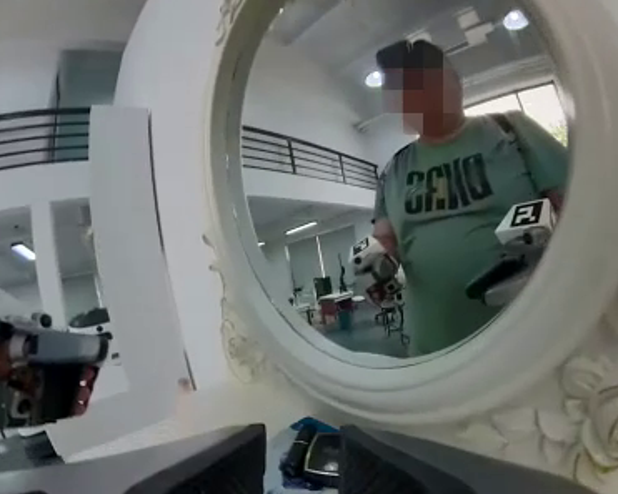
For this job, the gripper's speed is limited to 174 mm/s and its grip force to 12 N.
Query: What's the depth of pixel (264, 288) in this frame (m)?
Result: 0.400
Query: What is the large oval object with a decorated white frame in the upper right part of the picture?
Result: An ornate mirror
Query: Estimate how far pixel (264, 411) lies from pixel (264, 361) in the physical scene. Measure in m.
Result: 0.085
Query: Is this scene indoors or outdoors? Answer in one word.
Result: Indoors
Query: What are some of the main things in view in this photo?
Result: Mirror, reflected person, railings, grippers, ceiling lights
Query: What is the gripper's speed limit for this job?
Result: The gripper's speed limit is 174 mm/s.
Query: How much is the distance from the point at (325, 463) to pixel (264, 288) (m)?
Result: 0.271
